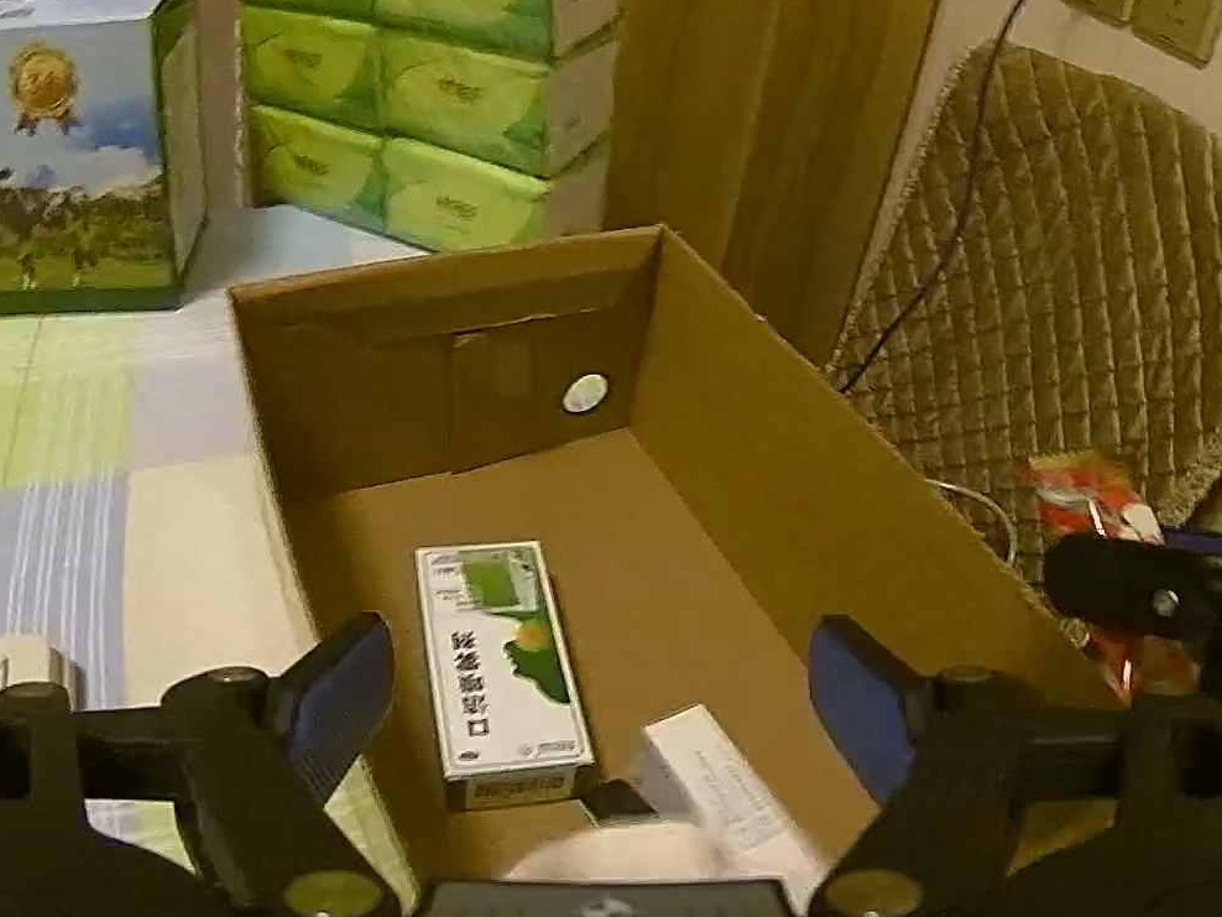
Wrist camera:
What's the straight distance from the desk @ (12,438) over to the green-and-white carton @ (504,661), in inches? 12.7 in.
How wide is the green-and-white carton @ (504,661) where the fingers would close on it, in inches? 2.2 in.
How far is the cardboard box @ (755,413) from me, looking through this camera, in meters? 0.416 m.
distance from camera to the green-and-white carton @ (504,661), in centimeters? 36.0 cm.
